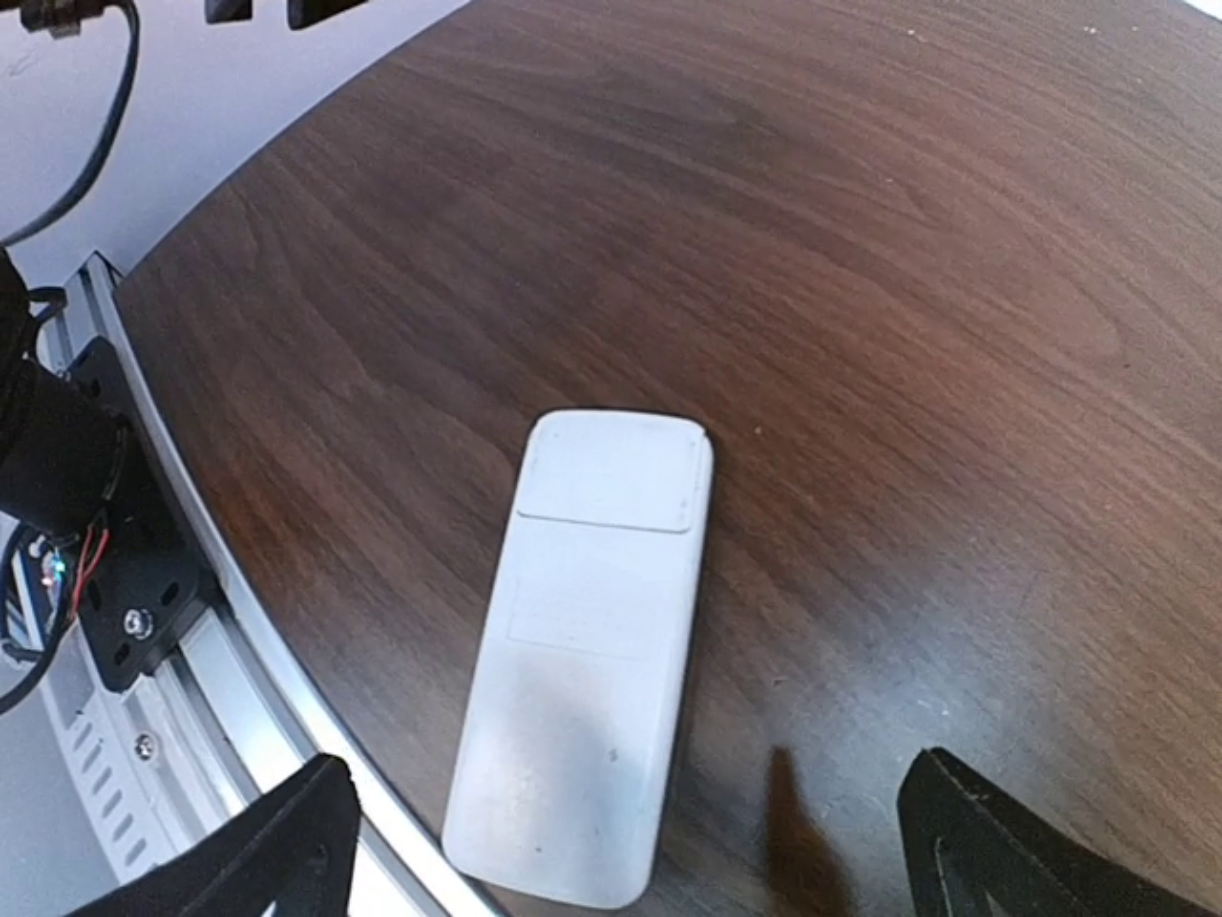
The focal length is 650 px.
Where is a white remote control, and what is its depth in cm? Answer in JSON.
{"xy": [554, 816], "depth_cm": 14.1}
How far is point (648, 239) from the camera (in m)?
0.236
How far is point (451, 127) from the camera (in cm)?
29.6
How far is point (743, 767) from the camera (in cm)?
15.4
